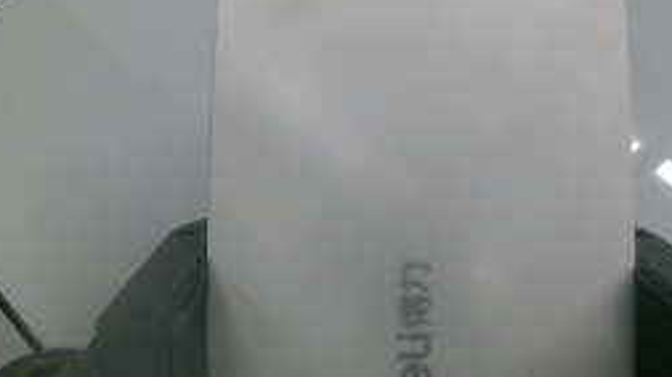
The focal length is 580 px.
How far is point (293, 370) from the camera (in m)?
0.074
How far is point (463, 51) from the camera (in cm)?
7.6
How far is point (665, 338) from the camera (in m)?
0.071
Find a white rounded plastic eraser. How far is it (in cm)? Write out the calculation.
Location: (423, 232)
Edge pixels: (208, 223), (633, 223)
Apparent size = 633 - 208 = 425 px
Actual size: about 5.6 cm
Distance from the camera = focal length * actual size / apparent size = 580 * 5.6 / 425 = 7.6 cm
